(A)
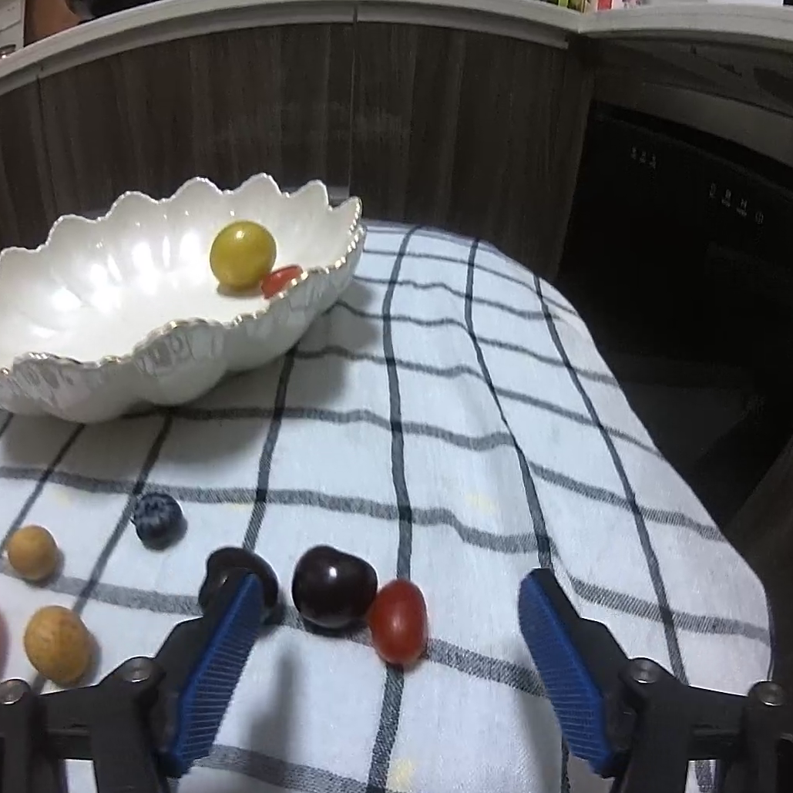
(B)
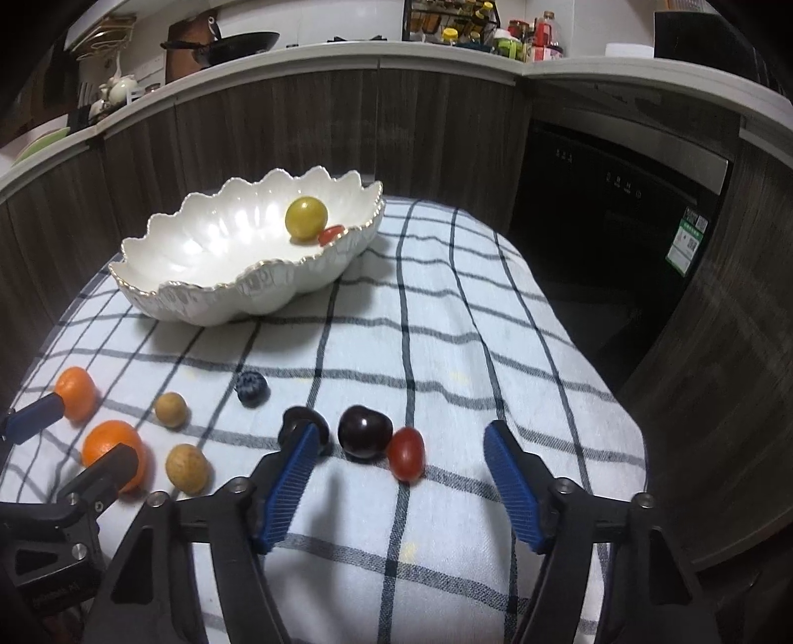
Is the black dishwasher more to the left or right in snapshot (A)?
Right.
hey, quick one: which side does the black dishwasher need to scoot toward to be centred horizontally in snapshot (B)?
Left.
